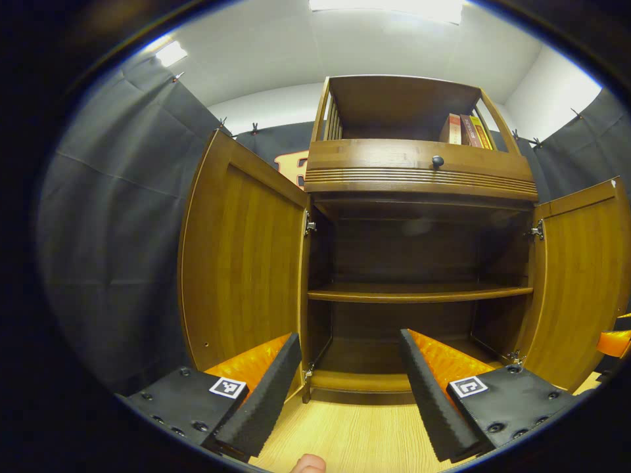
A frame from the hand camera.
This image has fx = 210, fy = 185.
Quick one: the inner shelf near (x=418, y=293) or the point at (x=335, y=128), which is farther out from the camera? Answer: That's the point at (x=335, y=128).
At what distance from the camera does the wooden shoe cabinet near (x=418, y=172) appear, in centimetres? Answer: 38.7 cm or so.
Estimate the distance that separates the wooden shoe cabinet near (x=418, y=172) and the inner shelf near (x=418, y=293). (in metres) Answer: Close to 0.297 m.
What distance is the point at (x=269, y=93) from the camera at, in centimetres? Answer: It's 218.9 cm away.
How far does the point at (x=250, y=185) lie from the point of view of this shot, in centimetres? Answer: The point at (x=250, y=185) sits about 25.5 cm away.
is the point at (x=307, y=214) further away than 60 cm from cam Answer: No.
